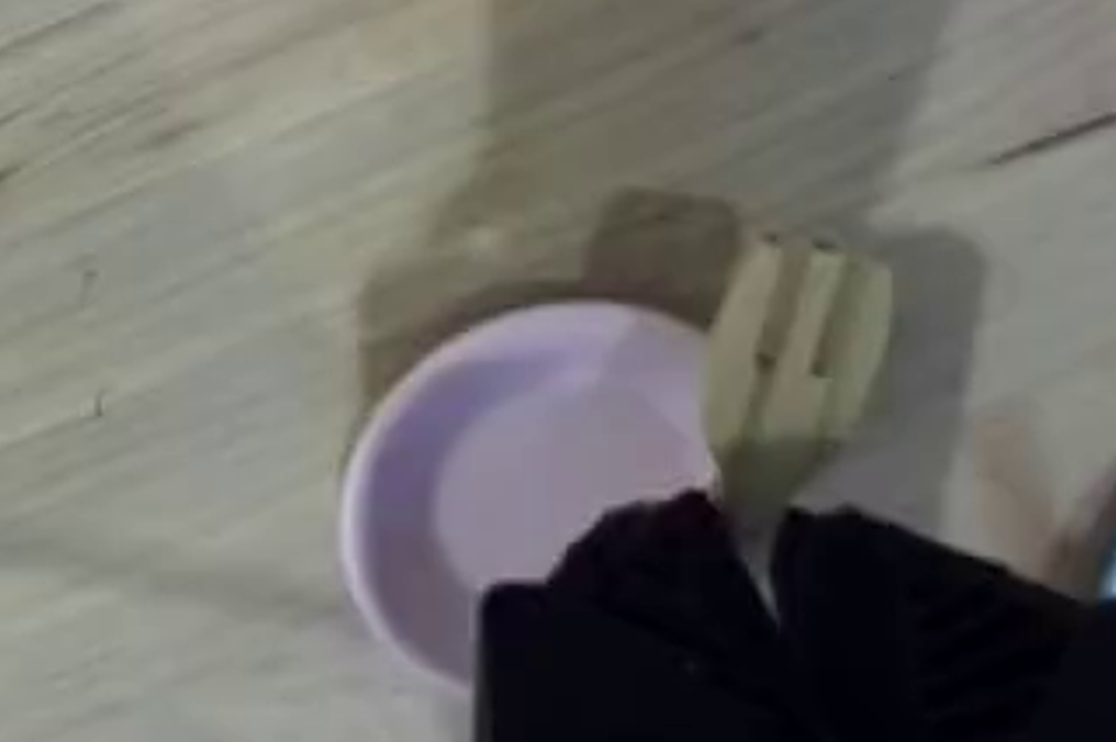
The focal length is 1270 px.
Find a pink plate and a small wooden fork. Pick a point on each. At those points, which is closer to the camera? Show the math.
Pink plate: pixel (533, 432), depth: about 21.8 cm
Small wooden fork: pixel (799, 337), depth: about 19.6 cm
Compare the depths: 19.6 < 21.8
Closer to the camera: small wooden fork
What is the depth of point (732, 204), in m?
0.209
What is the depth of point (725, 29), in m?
0.197
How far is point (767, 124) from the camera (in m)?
0.204
